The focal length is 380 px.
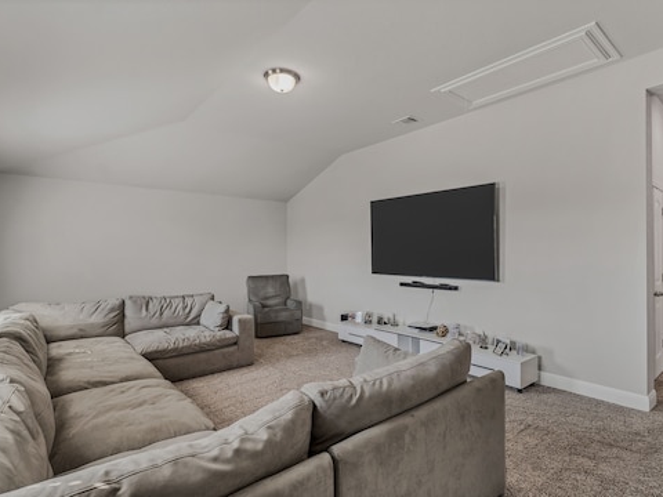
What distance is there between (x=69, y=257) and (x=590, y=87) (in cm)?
622

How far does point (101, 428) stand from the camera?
1.89 metres

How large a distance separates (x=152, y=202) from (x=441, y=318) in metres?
4.44

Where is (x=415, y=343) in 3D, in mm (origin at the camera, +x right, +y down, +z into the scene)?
(954, 1067, 4191)

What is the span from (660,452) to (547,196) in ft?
6.92

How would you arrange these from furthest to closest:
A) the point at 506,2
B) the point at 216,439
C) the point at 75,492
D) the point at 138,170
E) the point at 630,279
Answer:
the point at 138,170 → the point at 630,279 → the point at 506,2 → the point at 216,439 → the point at 75,492

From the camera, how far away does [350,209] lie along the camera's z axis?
563 centimetres

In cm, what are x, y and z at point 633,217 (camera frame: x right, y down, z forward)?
(241, -25, 288)

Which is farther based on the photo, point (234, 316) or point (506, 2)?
point (234, 316)

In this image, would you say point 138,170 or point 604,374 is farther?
point 138,170

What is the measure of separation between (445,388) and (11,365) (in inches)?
83.9

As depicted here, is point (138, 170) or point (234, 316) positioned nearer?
point (234, 316)

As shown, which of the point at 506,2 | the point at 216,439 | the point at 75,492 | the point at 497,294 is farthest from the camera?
the point at 497,294

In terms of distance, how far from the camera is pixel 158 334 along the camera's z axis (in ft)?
13.0

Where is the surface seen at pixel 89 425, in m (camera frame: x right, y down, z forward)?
(-1.20, 0.88, 1.93)

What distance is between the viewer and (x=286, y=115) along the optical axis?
159 inches

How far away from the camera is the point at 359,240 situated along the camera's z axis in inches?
215

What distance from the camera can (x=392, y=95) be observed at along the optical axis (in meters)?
3.54

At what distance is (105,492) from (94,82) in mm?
2572

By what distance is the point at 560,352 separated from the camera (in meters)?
3.31

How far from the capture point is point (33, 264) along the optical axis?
4.96 metres

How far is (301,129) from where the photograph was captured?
176 inches

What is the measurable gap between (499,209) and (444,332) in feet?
4.71
